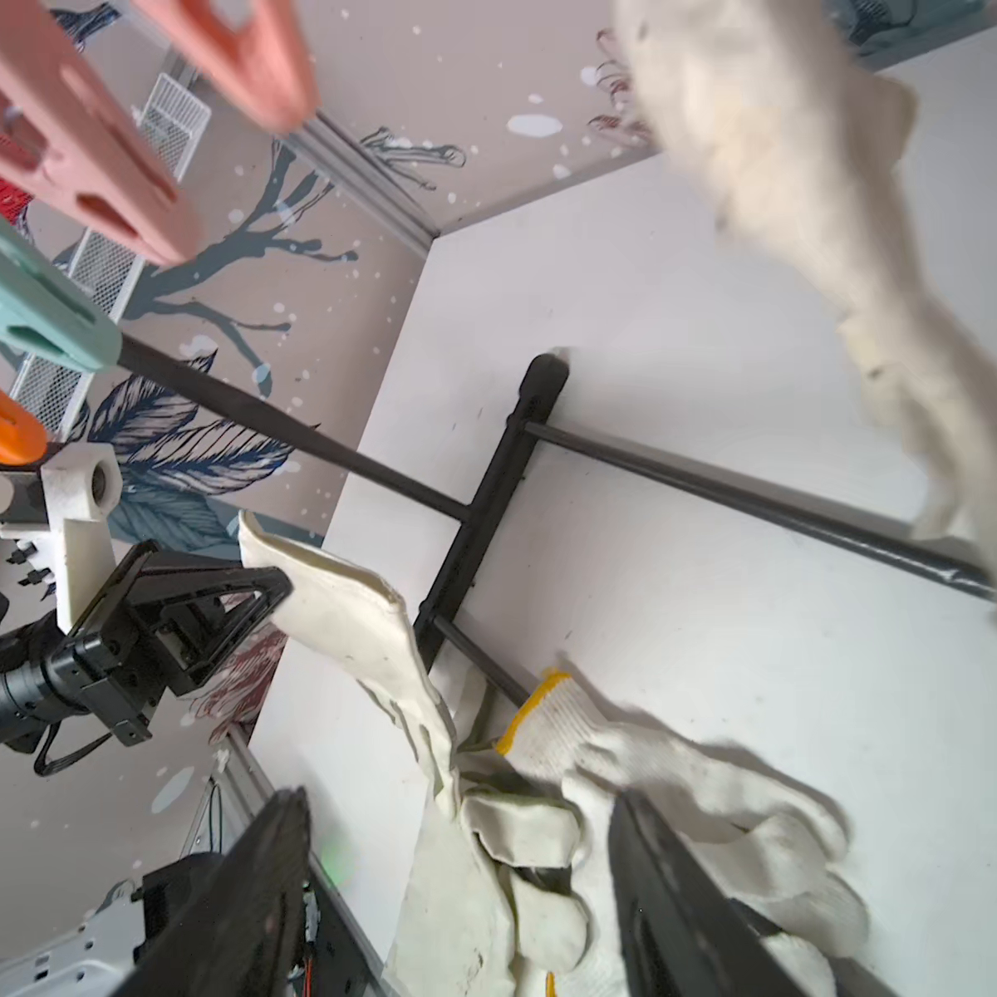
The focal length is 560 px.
What's the horizontal offset of the knit glove @ x=341, y=614 from the tool tip in this view? Reply in plain English. With respect to the gripper tips, the lateral displacement of the knit glove @ x=341, y=614 is 6.3 cm to the left.
How far must I push the gripper forward so the fingertips line up with the knit glove @ x=341, y=614? Reply in plain English. Along the tool axis, the knit glove @ x=341, y=614 sits beyond the tool tip by 18.6 cm.
